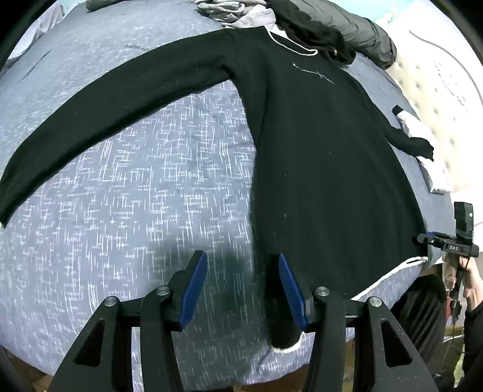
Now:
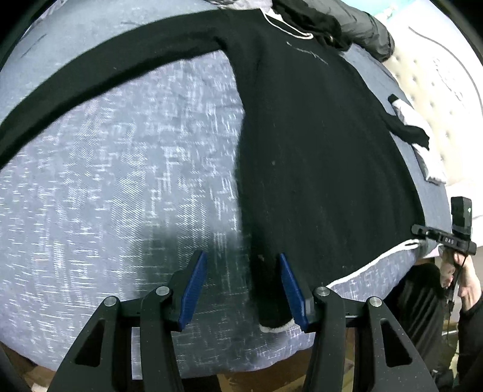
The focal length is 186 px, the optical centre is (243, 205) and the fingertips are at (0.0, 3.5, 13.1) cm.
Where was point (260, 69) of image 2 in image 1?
[268, 94]
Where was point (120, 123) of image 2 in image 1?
[137, 169]
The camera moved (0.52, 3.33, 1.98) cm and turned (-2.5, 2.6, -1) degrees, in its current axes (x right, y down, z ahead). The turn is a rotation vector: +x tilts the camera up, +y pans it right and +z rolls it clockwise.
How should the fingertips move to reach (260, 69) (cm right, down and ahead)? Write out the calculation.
Same point in image 1: (268, 94)
Lens distortion: too large to triangulate
Depth ≈ 21.4 cm
Right of the camera ≈ 2.5 cm
Down from the camera ≈ -19.6 cm
Offset = (right, down, depth) - fingertips = (2.5, -19.6, 21.4) - (0.0, 3.5, 13.1) = (2.5, -23.1, 8.3) cm
Would closing now pinch that exact spot? no
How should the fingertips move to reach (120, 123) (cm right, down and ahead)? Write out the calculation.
Same point in image 1: (137, 169)
Lens distortion: too large to triangulate
Depth ≈ 14.0 cm
Right of the camera ≈ -12.1 cm
Down from the camera ≈ -8.0 cm
Offset = (right, down, depth) - fingertips = (-12.1, -8.0, 14.0) - (0.0, 3.5, 13.1) = (-12.1, -11.5, 0.9) cm
Would closing now pinch that exact spot? no
